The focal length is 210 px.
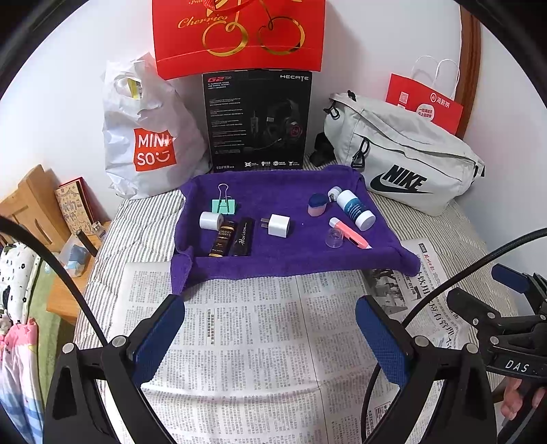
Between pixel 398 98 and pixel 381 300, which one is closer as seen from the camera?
pixel 381 300

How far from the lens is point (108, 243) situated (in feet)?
1.05

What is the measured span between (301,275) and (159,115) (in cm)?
33.3

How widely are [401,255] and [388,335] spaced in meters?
0.25

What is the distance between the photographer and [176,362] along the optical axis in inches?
7.89

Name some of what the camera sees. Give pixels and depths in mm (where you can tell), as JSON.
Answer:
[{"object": "blue-and-pink case", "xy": [317, 205], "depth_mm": 339}, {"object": "pink pen", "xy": [350, 237], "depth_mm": 320}, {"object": "white bottle", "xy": [355, 209], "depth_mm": 332}, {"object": "purple towel", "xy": [290, 253]}, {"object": "red gift bag", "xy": [239, 34]}, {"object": "Miniso bag", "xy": [147, 137], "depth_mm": 297}]

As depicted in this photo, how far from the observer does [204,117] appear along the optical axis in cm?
37.6

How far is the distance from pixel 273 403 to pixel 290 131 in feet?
1.51

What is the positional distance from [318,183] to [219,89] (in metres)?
0.27

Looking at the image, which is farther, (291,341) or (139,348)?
(291,341)

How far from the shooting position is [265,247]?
0.32 metres

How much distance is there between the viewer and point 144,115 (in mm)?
238

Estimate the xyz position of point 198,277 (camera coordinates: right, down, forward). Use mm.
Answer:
(-96, 53, 270)

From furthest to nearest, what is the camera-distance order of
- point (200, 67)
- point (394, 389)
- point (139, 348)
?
point (200, 67), point (394, 389), point (139, 348)

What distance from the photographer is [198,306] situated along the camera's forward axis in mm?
255

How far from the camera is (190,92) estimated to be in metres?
0.34

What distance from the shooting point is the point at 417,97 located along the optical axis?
31.8 cm

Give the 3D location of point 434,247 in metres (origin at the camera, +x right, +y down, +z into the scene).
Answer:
(0.324, 0.019, 0.321)
